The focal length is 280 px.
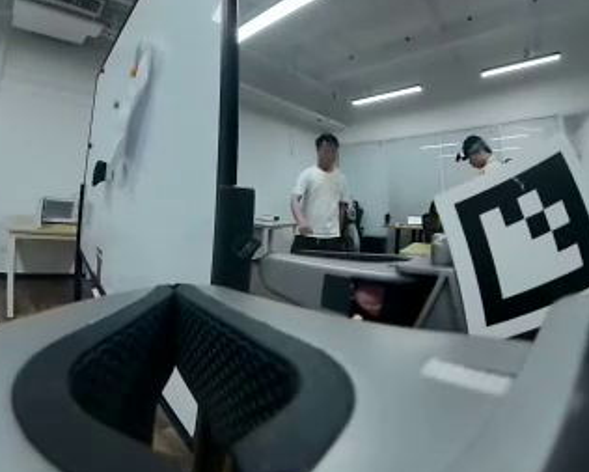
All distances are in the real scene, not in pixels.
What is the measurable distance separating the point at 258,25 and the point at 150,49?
2224 millimetres

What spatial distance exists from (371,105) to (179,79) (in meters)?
6.043

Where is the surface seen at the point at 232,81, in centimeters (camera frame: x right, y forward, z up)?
(-5.6, 25.8, 15.8)

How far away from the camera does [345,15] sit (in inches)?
127.88

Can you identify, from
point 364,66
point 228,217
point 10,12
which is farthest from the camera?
point 364,66

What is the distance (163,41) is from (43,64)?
3096 millimetres

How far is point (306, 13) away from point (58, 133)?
138.75 inches

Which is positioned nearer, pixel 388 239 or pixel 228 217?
pixel 228 217

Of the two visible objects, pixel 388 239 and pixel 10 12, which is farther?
pixel 388 239

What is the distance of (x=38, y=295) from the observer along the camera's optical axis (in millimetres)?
1937

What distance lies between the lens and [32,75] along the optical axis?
171.9 cm

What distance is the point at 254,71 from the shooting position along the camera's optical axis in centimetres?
412.5

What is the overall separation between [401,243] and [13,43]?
633.7 centimetres

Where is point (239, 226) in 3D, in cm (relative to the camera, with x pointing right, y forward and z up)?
(-4.8, 25.8, 0.7)

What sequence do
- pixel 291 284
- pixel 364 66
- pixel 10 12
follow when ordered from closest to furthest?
pixel 291 284
pixel 10 12
pixel 364 66

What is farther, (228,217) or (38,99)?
(38,99)

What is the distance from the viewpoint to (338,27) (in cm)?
350.9

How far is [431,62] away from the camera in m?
4.734

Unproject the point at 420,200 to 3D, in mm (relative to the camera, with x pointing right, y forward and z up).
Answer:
(2243, 5256, 535)

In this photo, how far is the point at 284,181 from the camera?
5.188 meters

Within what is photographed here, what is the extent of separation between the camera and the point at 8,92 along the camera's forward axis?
5.135 ft

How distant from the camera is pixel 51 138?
2.071 metres

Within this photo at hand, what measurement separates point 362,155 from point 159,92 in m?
5.757
